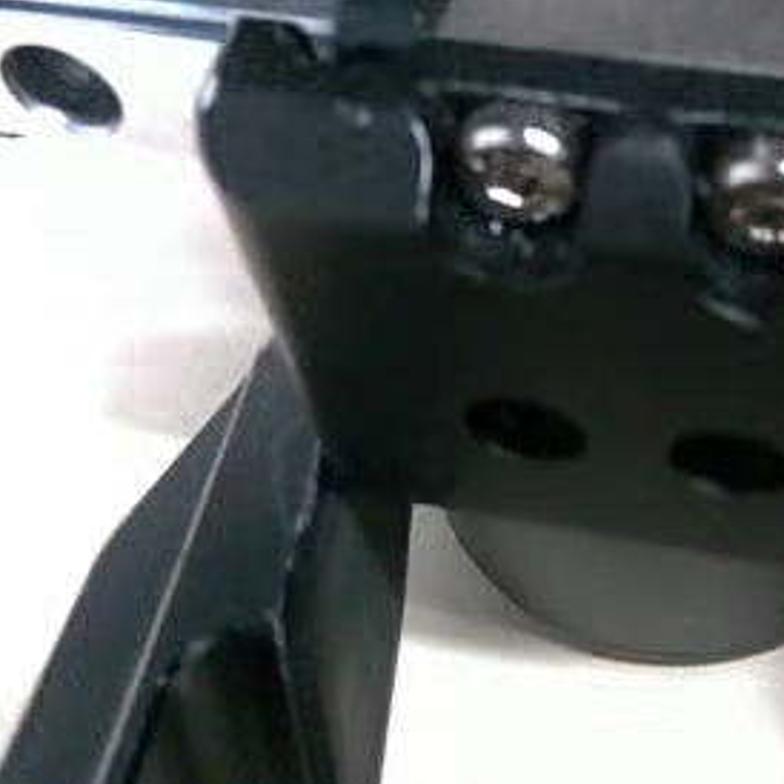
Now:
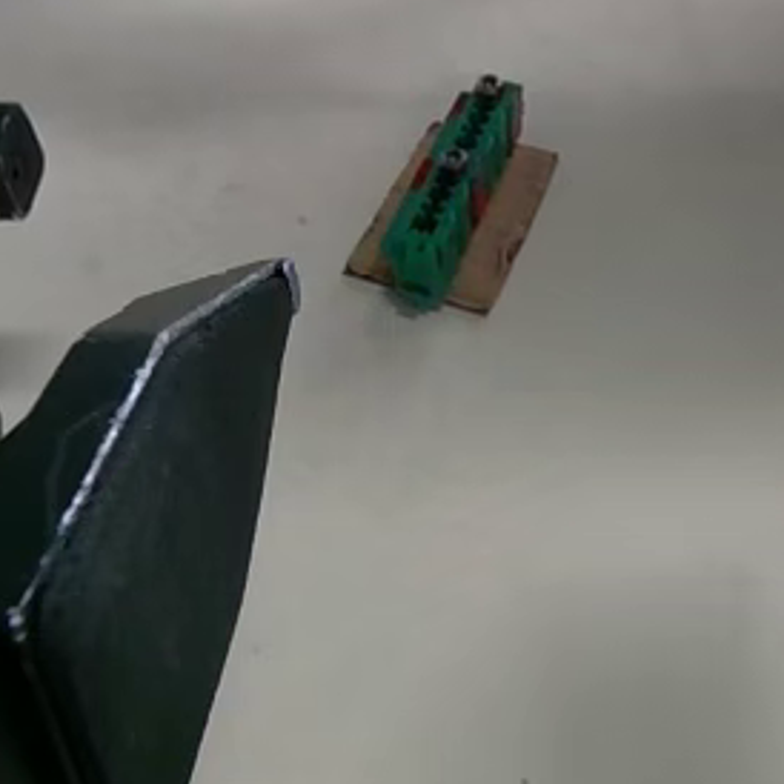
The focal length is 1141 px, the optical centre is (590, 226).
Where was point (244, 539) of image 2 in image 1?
on the gripper
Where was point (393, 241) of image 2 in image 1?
out of view
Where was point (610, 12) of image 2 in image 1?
out of view
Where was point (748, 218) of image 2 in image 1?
out of view
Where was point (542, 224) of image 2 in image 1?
out of view
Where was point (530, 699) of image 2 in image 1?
out of view
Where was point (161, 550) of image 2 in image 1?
on the gripper
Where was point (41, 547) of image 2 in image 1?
on the gripper
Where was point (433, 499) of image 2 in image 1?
out of view
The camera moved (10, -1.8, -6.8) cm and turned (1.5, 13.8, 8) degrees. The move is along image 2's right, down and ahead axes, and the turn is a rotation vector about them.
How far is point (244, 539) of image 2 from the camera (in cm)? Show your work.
Same point in image 1: it moves with the camera, so can't triangulate
Depth ≈ 8.8 cm
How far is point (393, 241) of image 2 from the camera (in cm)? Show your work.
Same point in image 1: out of view, so can't triangulate
Depth ≈ 19.4 cm
